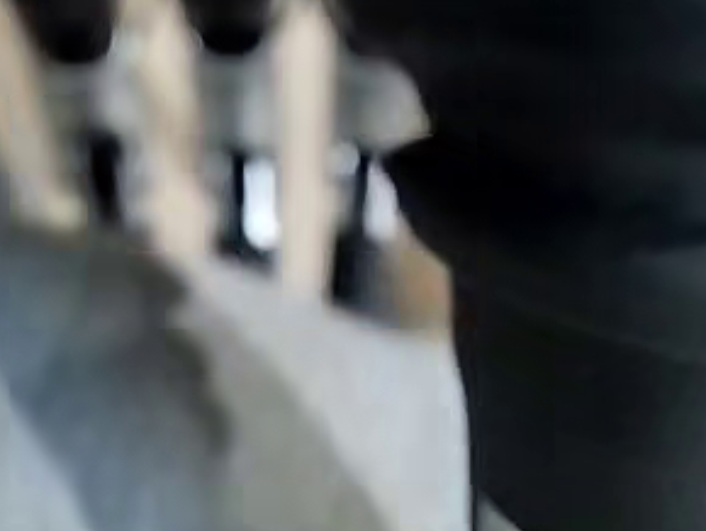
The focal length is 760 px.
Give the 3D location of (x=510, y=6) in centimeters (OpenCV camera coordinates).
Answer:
(1.4, -2.2, 6.9)

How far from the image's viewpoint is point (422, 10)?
0.08 meters

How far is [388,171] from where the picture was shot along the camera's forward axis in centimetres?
8.8

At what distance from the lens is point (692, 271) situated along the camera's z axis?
6.7 cm

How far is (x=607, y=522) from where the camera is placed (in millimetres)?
78

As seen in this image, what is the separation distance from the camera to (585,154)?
7.0 centimetres

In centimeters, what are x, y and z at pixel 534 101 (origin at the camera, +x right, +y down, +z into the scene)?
(1.6, -1.5, 7.1)

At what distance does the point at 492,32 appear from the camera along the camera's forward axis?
0.232 feet

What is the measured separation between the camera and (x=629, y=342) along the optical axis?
0.07 m

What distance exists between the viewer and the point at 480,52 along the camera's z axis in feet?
0.24

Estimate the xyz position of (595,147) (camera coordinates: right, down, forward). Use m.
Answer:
(0.021, -0.010, 0.069)

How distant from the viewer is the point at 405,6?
78mm
